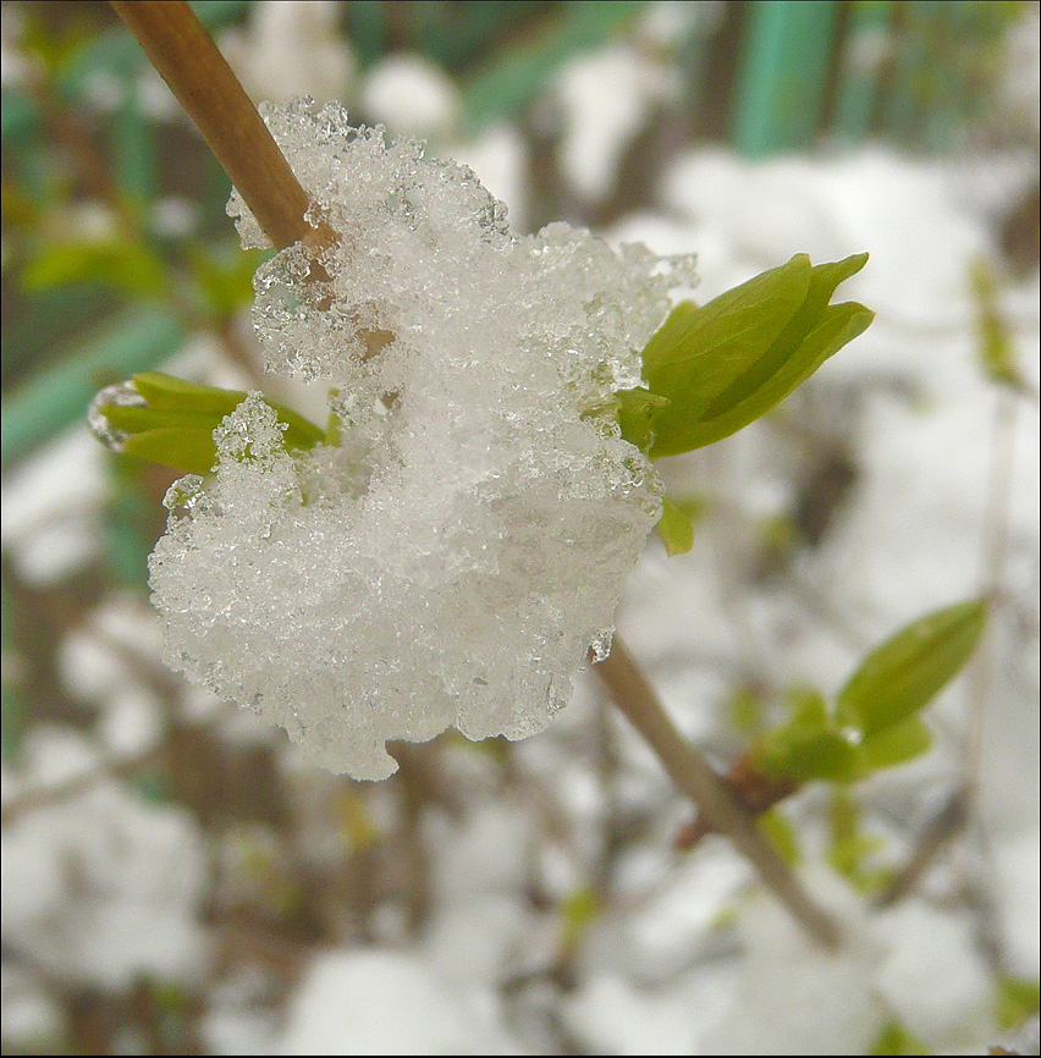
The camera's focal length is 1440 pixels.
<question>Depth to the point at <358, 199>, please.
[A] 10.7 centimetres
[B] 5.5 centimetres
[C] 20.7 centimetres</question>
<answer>A</answer>
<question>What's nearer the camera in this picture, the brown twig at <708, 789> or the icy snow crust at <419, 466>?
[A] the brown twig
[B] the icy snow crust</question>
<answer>B</answer>
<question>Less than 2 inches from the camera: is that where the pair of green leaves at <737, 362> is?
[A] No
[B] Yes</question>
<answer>A</answer>
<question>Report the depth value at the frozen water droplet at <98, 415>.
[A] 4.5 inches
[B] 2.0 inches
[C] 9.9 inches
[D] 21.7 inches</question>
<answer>A</answer>
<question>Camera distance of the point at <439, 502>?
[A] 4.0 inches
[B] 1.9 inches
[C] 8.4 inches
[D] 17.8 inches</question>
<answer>A</answer>
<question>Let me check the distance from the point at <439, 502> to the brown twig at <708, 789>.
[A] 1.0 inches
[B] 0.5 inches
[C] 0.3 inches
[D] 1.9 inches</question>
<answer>D</answer>
